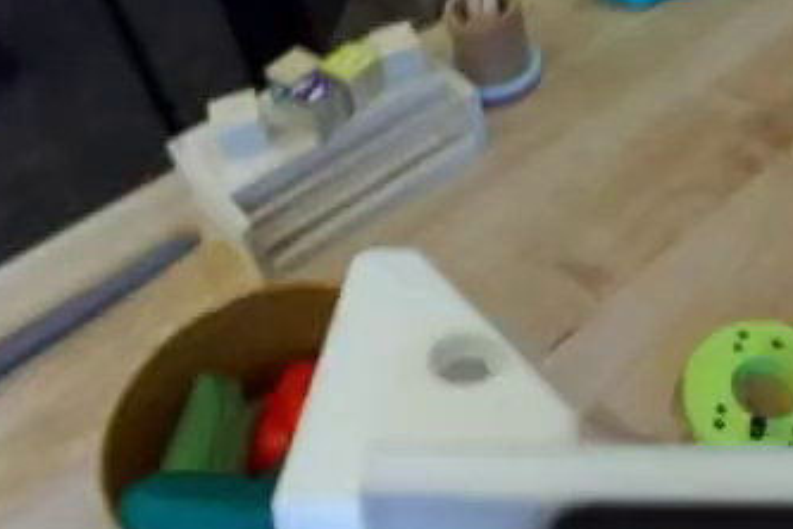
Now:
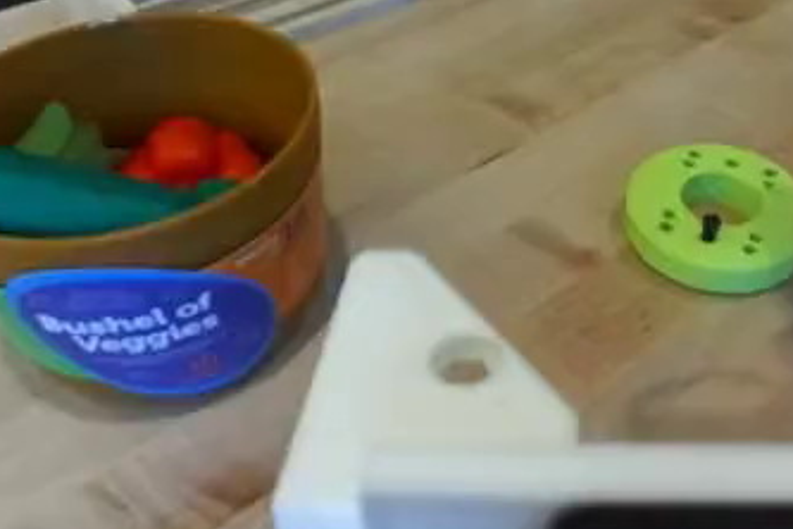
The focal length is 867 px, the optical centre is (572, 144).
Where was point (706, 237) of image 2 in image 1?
[754, 434]
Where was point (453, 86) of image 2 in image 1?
[525, 252]
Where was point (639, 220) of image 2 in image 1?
[695, 414]
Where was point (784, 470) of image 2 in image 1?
on the gripper
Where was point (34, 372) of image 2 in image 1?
out of view
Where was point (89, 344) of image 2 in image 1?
out of view
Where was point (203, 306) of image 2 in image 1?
out of view
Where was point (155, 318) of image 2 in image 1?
out of view
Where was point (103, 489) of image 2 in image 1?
out of view
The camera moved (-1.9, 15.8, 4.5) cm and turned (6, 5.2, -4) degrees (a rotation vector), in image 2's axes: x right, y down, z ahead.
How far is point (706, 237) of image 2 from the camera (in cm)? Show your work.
Match in image 1: (754, 434)
Lens distortion: small
With the camera's turn undone = (754, 434) rotated by (-6, -5.2, 4) degrees = (655, 544)
Disparity in y = 544 - 237 = 307 px
Pixels from centre = 544 - 144 = 400 px
Depth = (focal length * move down - pixels from centre * move ahead) / disparity = (867 * 15.8 - 400 * 4.5) / 307 = (13698.6 - 1800) / 307 = 11898.6 / 307 = 38.8 cm
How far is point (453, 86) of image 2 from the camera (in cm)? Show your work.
Match in image 1: (525, 252)
Lens distortion: small
With the camera's turn undone = (525, 252) rotated by (-6, -5.2, 4) degrees = (433, 341)
Disparity in y = 341 - 86 = 255 px
Pixels from centre = 341 - 144 = 197 px
Depth = (focal length * move down - pixels from centre * move ahead) / disparity = (867 * 15.8 - 197 * 4.5) / 255 = (13698.6 - 886.5) / 255 = 12812.1 / 255 = 50.2 cm
